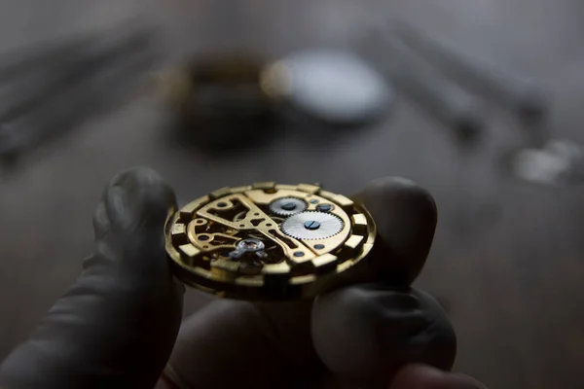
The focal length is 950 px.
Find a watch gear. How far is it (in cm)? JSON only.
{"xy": [268, 241], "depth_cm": 14.7}
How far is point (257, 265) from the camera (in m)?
0.140
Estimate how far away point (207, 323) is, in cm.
16.8
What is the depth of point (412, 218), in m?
0.152
